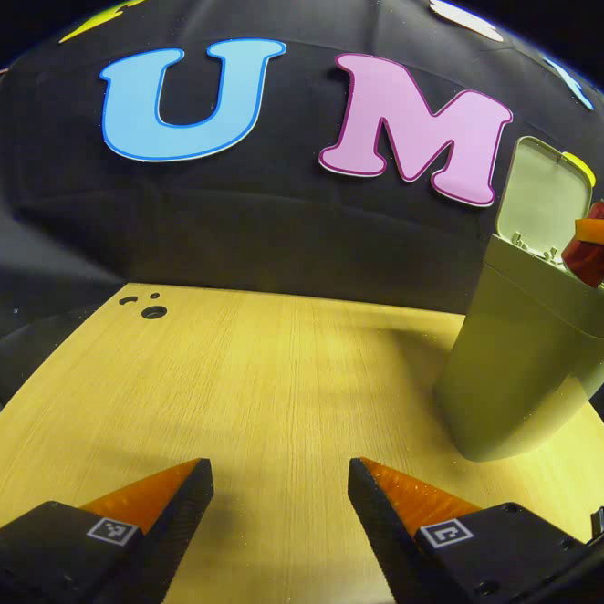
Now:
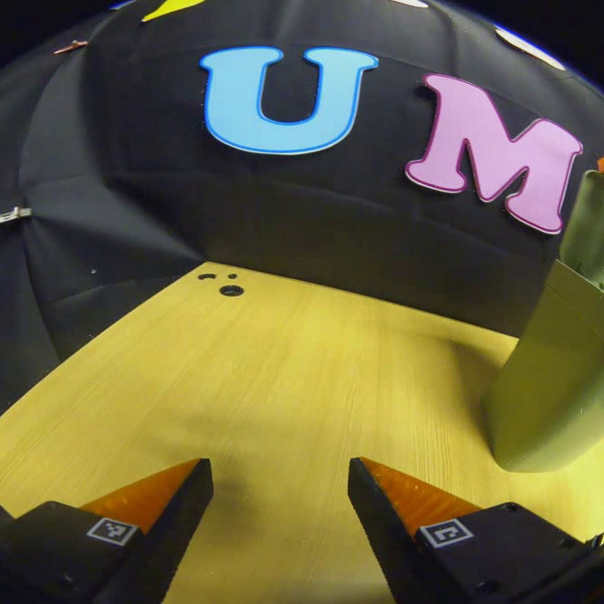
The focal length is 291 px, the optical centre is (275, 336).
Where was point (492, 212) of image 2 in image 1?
[417, 191]
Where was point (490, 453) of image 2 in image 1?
[453, 443]
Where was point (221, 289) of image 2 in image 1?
[143, 312]
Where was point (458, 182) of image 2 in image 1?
[377, 164]
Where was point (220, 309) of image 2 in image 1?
[146, 332]
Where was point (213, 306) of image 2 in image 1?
[138, 329]
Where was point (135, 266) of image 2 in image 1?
[56, 300]
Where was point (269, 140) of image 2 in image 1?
[170, 146]
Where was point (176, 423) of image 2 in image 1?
[119, 467]
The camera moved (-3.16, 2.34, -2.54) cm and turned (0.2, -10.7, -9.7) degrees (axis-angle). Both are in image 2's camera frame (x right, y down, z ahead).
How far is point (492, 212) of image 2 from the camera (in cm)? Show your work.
In image 1: (417, 191)
Lens distortion: too large to triangulate
Depth by eye: about 39.6 cm
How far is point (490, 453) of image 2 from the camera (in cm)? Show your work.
In image 1: (453, 443)
Lens distortion: too large to triangulate
Depth by eye: about 30.9 cm
